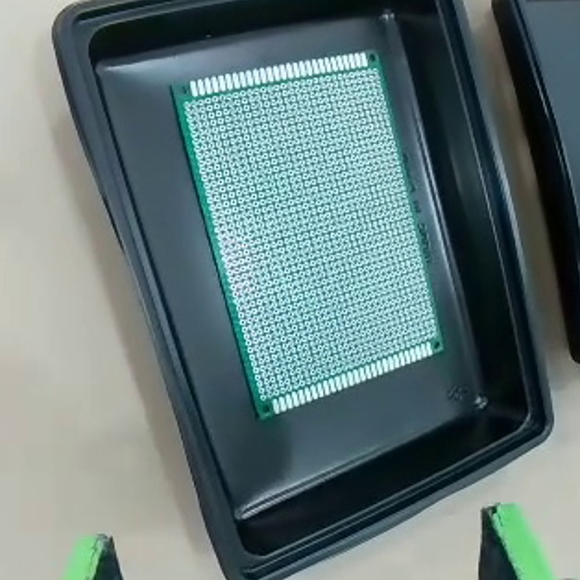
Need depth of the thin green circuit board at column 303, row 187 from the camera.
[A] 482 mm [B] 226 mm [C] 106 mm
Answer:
B
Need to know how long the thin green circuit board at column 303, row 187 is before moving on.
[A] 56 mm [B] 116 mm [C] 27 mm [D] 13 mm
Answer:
B
